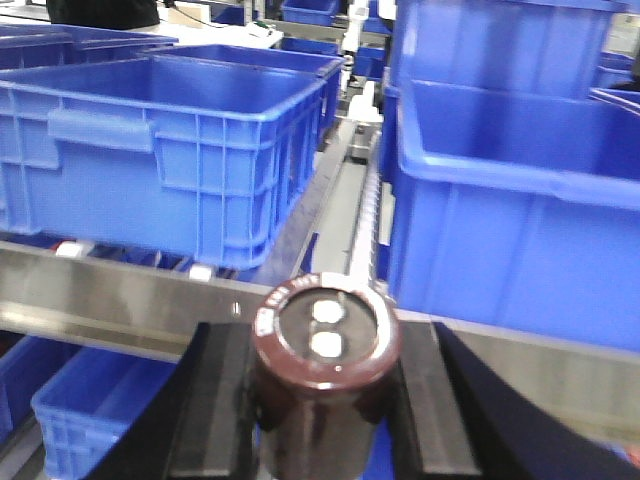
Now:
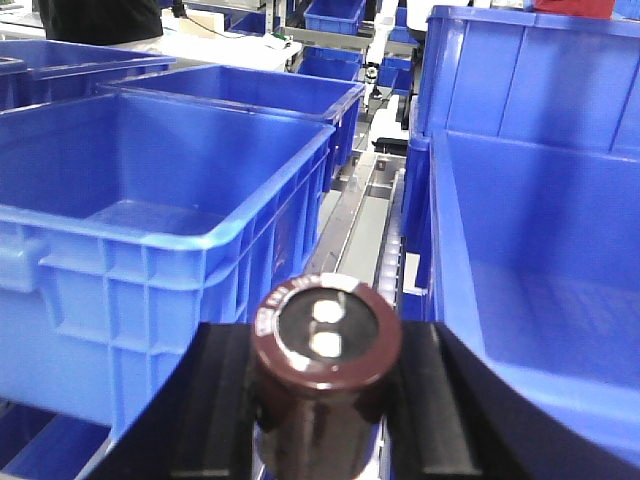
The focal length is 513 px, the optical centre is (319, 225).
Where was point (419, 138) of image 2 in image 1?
[390, 87]
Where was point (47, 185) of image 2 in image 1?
hidden
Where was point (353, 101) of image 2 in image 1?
[337, 69]
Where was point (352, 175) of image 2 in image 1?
[335, 134]
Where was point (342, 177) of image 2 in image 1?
[326, 140]
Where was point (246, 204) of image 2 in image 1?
[278, 107]
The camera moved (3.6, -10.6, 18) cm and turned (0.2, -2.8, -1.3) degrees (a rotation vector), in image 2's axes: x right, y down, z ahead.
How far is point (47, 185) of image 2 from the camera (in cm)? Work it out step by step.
Match in image 1: hidden, so can't triangulate
Estimated depth ~ 59.0 cm
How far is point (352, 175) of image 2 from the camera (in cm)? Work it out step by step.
Match in image 1: (335, 134)
Lens distortion: small
Corrected for the turn = (335, 134) rotated by (-0.2, 2.8, 1.3) degrees = (362, 136)
Parallax in y = 136 - 175 = -39 px
Pixels from centre = 136 - 225 = -89 px
Depth = (focal length * move down - pixels from centre * move ahead) / parallax = (513 * (-10.6) - (-89) * 18) / (-39) = (-5437.8 - (-1602)) / (-39) = -3835.8 / (-39) = 98.4 cm
